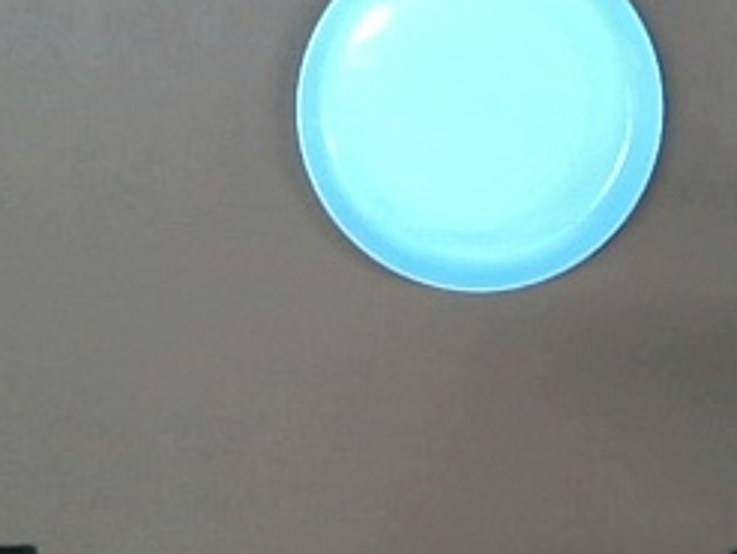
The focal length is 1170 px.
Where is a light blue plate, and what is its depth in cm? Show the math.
Pixel: (483, 103)
Edges: (298, 107), (660, 107)
Span in the image = 660 - 298 = 362 px
Physical span ≈ 18.5 cm
Distance = focal length × physical span / span in the image = 1170 × 18.5 / 362 = 59.8 cm
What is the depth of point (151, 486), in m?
0.63
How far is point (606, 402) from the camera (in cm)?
62.3
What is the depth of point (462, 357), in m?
0.62
